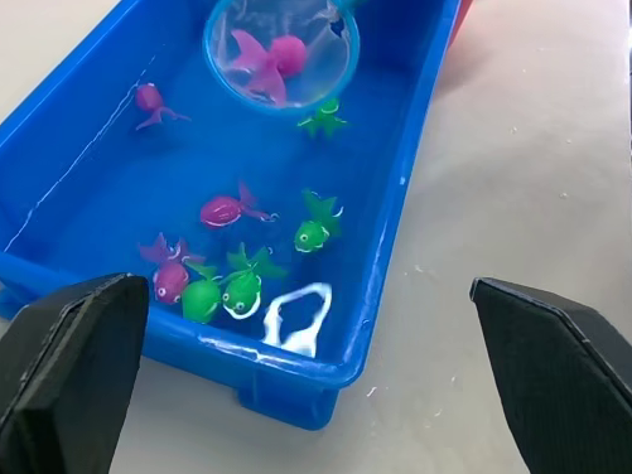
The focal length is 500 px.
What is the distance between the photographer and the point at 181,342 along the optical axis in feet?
0.62

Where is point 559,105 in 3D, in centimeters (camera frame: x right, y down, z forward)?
(20.4, -11.1, 42.5)

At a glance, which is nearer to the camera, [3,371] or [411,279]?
[3,371]

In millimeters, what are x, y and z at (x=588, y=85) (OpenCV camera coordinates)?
(240, -134, 447)

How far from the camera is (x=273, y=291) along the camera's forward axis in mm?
264

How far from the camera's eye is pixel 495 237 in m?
0.33

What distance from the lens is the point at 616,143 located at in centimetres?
40.3

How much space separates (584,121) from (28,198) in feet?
1.35

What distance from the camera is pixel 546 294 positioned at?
0.09 m

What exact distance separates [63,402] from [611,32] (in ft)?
1.94

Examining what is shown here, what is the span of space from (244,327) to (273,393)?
4.2cm

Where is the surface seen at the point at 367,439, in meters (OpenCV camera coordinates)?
(0.025, 0.098, 0.237)

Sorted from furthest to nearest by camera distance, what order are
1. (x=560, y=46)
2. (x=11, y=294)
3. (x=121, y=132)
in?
(x=560, y=46), (x=121, y=132), (x=11, y=294)

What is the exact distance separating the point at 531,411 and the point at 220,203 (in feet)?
0.76

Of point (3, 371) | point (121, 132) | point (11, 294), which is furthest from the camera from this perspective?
point (121, 132)

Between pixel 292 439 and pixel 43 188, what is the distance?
181mm

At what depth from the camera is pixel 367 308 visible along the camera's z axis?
205 mm

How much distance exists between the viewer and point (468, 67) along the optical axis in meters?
0.44

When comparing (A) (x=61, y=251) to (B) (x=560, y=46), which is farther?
(B) (x=560, y=46)

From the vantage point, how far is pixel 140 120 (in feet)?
1.01

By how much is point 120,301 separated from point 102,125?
0.24 meters

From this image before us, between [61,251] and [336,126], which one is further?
[336,126]

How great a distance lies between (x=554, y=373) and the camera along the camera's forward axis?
0.237 ft
